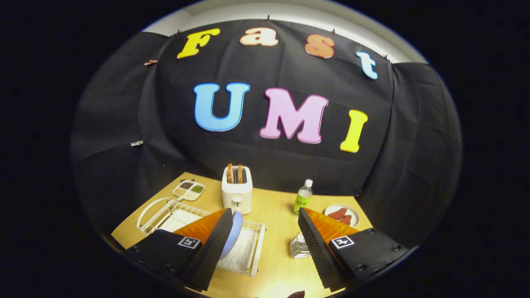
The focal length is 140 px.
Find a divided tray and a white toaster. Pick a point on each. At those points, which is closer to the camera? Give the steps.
Divided tray: at (189, 190), depth: about 59.0 cm
White toaster: at (237, 189), depth: about 46.5 cm
Comparison: 46.5 < 59.0
Closer: white toaster
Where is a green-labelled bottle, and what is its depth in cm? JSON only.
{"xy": [303, 196], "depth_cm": 50.0}
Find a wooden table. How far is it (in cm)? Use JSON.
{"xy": [273, 215], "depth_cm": 53.8}
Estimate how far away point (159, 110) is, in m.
0.646
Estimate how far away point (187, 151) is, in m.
0.752
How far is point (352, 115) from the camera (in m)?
0.687
